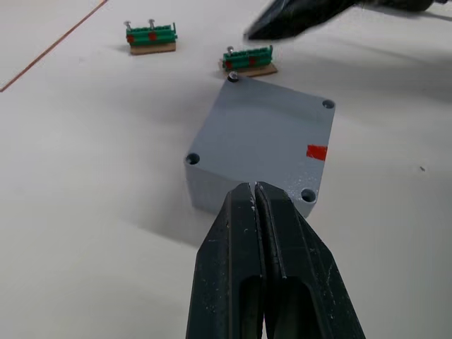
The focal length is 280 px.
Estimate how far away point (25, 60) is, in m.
0.26
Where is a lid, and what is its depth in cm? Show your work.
Position in the image: (272, 138)
Endpoints: (208, 115), (325, 157)
Size in the image = sqrt((325 - 208)**2 + (157 - 115)**2) = 124 px
Physical size ~ 6.8 cm
Depth = focal length * physical size / size in the image = 280 * 6.8 / 124 = 15.4 cm
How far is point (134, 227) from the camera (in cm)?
17.9
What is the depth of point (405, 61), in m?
0.28
